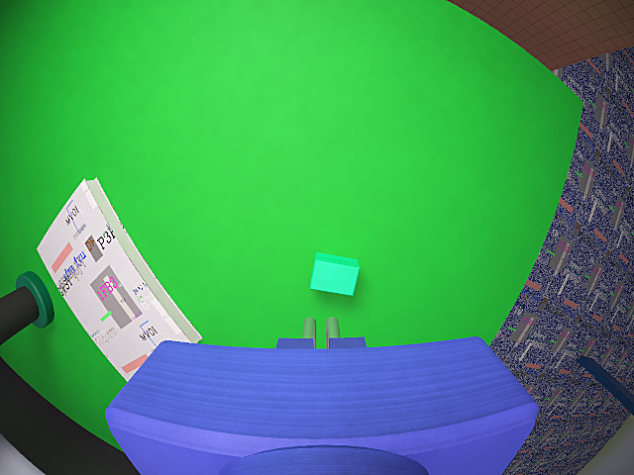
<question>Tell me the distance between the block at (334, 274) and the book at (110, 282).
A: 126 millimetres
B: 450 millimetres
C: 238 millimetres</question>
<answer>C: 238 millimetres</answer>
<question>Estimate depth: the book at (110, 282).
A: 249 millimetres
B: 482 millimetres</question>
<answer>A: 249 millimetres</answer>
<question>In this picture, how far from the camera is the block at (334, 274)?
A: 119 millimetres
B: 60 millimetres
C: 236 millimetres
D: 30 millimetres</question>
<answer>C: 236 millimetres</answer>
<question>How far away from the viewer does the point at (94, 127) sit?
A: 132 millimetres
B: 229 millimetres
C: 76 millimetres
D: 44 millimetres</question>
<answer>B: 229 millimetres</answer>
<question>How far does the camera sit from the point at (295, 263)?
A: 149 millimetres
B: 261 millimetres
C: 86 millimetres</question>
<answer>B: 261 millimetres</answer>
<question>How far from the point at (295, 263) is the point at (613, 251)?
A: 1643 millimetres
B: 571 millimetres
C: 2787 millimetres
D: 969 millimetres</question>
<answer>A: 1643 millimetres</answer>
